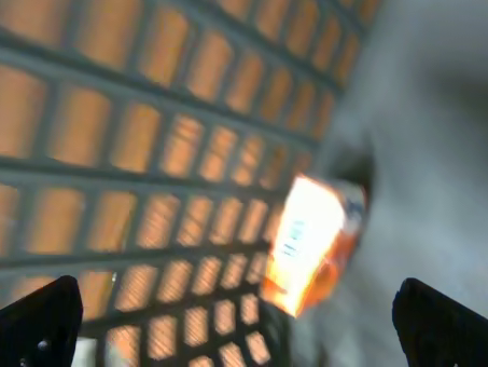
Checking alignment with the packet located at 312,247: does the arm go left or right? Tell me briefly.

The packet located at 312,247? right.

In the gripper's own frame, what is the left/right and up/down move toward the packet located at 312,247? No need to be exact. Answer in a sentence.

Go 4 centimeters to the right and 4 centimeters down.

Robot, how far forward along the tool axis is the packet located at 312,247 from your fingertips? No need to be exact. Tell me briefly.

Approx. 7 centimeters.

